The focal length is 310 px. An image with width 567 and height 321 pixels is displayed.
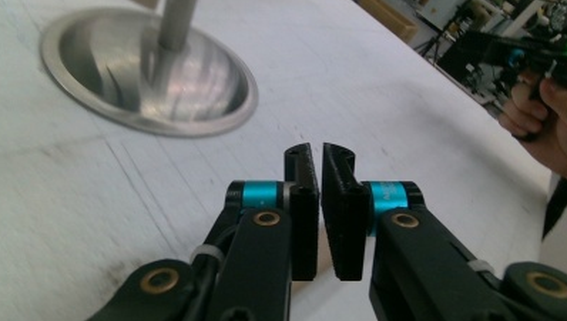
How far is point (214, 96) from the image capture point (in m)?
0.23

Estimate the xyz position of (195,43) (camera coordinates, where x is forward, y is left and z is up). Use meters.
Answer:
(0.258, 0.073, 0.098)

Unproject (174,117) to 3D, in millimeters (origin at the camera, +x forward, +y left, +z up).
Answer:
(199, 70, 28)

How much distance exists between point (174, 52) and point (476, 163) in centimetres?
36.4

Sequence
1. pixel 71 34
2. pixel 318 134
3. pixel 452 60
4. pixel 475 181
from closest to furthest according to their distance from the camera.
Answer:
pixel 71 34 → pixel 318 134 → pixel 475 181 → pixel 452 60

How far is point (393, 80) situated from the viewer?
0.44 meters

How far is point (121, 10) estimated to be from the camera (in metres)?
0.25

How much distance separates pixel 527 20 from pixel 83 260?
4.16 m

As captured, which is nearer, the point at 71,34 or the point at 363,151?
the point at 71,34

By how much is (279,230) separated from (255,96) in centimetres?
20.8

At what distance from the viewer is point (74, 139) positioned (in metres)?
0.16

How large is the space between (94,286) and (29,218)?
40 mm

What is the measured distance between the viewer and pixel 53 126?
162 millimetres

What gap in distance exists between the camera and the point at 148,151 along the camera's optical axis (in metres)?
0.18

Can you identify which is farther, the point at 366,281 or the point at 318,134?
the point at 318,134

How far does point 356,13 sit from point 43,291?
2.100ft

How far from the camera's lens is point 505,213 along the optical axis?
12.88 inches

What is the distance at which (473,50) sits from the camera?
0.38 meters

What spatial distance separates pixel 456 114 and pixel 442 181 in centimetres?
21.0

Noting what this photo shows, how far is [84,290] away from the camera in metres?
0.12

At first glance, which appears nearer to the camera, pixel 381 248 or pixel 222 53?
pixel 381 248

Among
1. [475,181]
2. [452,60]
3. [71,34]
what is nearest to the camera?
[71,34]

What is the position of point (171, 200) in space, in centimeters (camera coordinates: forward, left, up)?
(16.4, 5.9, -2.1)
